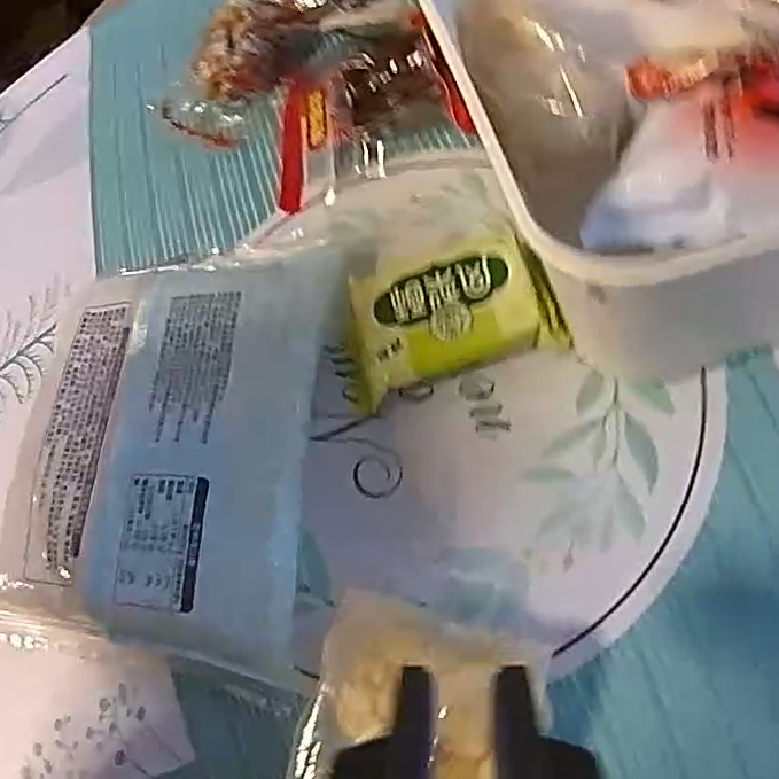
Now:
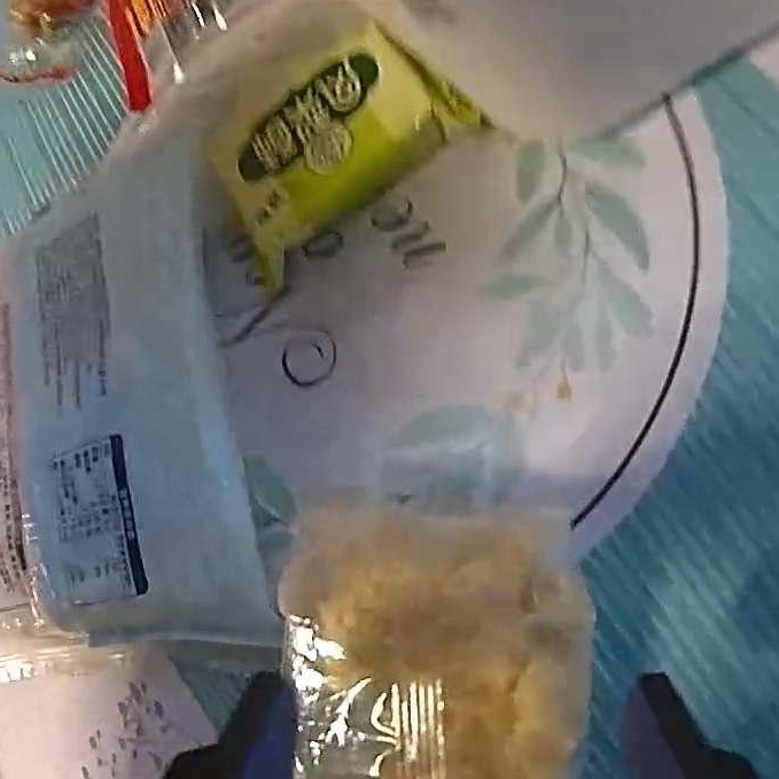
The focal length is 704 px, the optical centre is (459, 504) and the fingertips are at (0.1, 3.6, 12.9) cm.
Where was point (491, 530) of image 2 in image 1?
[491, 644]
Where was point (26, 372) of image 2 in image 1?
[132, 394]
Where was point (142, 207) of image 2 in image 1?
[282, 304]
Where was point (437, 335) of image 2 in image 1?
[484, 491]
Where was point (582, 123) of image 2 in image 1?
[641, 373]
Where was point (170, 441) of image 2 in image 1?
[249, 499]
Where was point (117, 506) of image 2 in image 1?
[186, 535]
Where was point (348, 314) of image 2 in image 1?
[419, 452]
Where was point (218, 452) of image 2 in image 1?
[285, 522]
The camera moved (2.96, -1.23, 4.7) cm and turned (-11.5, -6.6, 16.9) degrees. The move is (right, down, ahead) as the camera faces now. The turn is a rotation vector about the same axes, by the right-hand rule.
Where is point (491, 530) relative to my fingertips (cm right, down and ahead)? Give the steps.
Same point in image 1: (491, 644)
Lens distortion: small
Without the rotation = (491, 644) rotated by (11.5, 6.6, -16.9) degrees = (590, 477)
Shift in x = 590 - 491 = 99 px
Pixels from centre = 590 - 459 = 131 px
Depth = (focal length * move right - pixels from centre * move ahead) / shift = (704 * 2.96 - 131 * 4.7) / 99 = (2083.84 - 615.7) / 99 = 1468.14 / 99 = 14.8 cm
Right of the camera = (x - centre x) * depth / focal length = (491 - 459) * 14.8 / 704 = 0.7 cm
Down from the camera = (y - centre y) * depth / focal length = (530 - 504) * 14.8 / 704 = 0.5 cm
Offset = (right, down, depth) - fingertips = (0.7, 0.5, 14.8) - (0.1, 3.6, 12.9) = (0.6, -3.1, 1.9) cm
Would closing now pinch that exact spot? no
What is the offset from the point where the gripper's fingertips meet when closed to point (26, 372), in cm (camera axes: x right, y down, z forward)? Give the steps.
Same point in image 1: (132, 394)
Lens distortion: too large to triangulate
Estimated depth: about 18.2 cm
Right of the camera: about -13.1 cm
Down from the camera: about -4.0 cm
Offset = (right, down, depth) - fingertips = (-13.1, -4.0, 18.2) - (0.1, 3.6, 12.9) = (-13.2, -7.6, 5.3) cm
Would closing now pinch that exact spot? no
